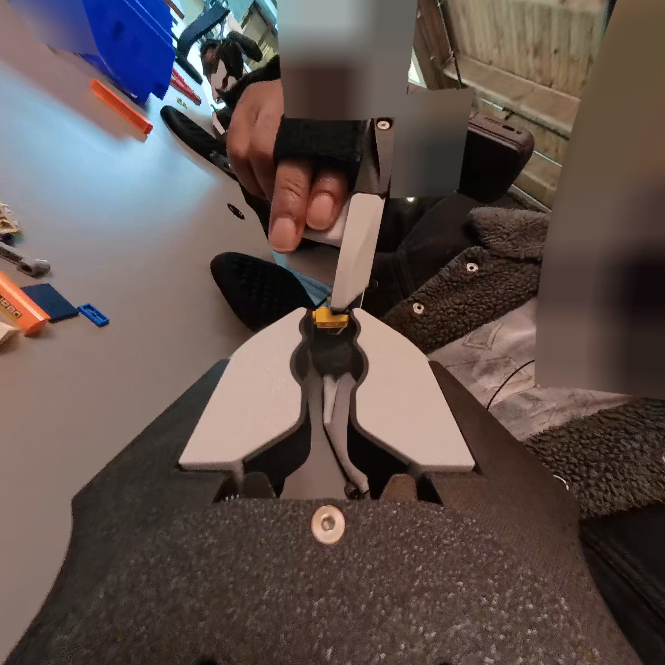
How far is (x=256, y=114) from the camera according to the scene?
0.536 ft

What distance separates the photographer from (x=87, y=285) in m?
0.192

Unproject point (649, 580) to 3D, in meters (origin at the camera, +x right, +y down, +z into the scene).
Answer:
(0.181, 0.141, 0.159)

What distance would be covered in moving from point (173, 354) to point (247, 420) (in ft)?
0.554

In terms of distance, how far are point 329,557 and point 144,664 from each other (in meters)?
0.026

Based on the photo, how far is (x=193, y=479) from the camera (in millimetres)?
59

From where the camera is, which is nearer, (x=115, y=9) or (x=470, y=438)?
(x=470, y=438)

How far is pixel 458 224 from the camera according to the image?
0.341 m

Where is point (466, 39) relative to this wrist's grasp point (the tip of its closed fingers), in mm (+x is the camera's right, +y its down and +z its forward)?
(1983, -4338, 3999)

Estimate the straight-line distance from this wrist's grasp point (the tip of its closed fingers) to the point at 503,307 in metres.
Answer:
0.228

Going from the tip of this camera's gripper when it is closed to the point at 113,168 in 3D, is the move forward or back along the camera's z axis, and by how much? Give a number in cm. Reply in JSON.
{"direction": "forward", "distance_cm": 15.4}

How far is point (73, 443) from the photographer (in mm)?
136

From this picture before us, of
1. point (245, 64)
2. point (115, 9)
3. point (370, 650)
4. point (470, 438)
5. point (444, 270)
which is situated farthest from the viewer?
point (245, 64)

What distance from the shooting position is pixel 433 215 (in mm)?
364

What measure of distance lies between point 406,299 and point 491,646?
29.4cm

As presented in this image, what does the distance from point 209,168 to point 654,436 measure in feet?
2.240

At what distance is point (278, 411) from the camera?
2.95 inches

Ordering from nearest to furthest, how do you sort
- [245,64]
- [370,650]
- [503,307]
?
[370,650] < [503,307] < [245,64]

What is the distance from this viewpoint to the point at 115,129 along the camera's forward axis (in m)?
0.351

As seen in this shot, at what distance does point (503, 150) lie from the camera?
6.71 inches

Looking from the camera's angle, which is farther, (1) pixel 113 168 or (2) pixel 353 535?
(1) pixel 113 168

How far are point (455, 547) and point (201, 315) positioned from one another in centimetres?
26.2

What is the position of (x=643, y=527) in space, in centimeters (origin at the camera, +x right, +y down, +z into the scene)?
(19.0, 11.9, 17.0)

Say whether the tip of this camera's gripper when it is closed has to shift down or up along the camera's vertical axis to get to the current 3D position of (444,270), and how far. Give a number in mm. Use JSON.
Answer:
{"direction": "up", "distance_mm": 60}

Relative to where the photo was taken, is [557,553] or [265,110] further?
[265,110]

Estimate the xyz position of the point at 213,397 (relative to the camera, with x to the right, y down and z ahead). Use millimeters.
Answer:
(-34, 18, 79)

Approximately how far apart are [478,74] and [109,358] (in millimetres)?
6016
